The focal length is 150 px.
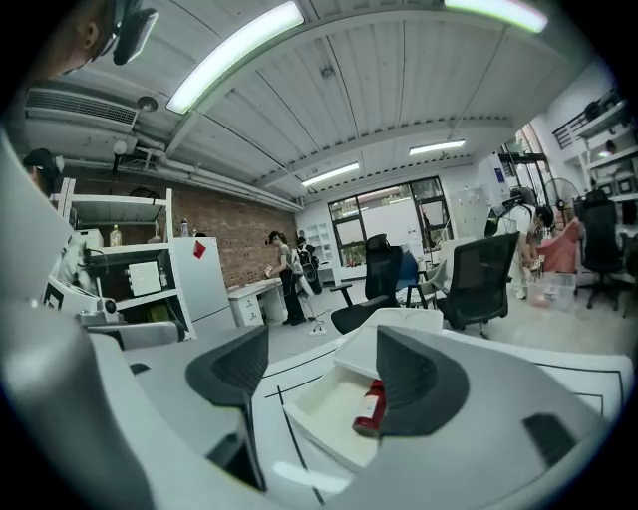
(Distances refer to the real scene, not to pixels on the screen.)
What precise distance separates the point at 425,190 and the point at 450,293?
3.79 m

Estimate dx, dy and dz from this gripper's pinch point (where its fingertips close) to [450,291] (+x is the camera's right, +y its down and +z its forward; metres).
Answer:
(0.857, 0.203, 0.670)

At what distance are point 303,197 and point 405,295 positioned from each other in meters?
3.85

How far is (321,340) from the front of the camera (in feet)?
5.53

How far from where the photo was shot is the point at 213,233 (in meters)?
2.10

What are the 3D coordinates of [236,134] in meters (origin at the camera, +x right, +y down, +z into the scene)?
(-1.050, -1.501, 1.499)

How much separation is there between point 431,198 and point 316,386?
463.6 cm

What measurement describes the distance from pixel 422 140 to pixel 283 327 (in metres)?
4.29

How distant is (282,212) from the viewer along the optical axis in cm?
401.7

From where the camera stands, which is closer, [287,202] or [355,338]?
[355,338]

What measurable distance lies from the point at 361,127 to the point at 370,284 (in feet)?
7.61

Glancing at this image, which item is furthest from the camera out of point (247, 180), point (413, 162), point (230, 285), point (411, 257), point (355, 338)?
point (413, 162)

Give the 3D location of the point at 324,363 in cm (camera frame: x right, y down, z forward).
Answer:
(1.6, 31.0, 36.4)

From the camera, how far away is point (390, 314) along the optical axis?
0.40 metres

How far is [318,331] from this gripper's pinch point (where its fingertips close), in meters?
2.00

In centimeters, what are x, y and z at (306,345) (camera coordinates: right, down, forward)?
(-14.7, 112.2, 163.6)

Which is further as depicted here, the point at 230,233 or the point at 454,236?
the point at 454,236

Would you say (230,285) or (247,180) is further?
(247,180)

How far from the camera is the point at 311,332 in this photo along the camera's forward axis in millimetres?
1857

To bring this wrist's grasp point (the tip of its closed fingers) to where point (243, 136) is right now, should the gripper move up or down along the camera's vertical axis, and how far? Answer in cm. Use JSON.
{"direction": "up", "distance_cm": 163.9}

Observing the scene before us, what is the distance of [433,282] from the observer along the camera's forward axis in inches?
40.75

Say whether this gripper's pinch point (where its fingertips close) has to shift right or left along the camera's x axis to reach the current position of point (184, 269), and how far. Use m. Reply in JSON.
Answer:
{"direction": "left", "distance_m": 1.273}

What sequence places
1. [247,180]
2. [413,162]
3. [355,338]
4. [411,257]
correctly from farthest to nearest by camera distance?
[413,162], [247,180], [411,257], [355,338]

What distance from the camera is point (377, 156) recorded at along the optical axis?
2845 mm

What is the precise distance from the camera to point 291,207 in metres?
3.99

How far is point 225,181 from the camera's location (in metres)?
1.98

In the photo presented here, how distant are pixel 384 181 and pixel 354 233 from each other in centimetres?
166.2
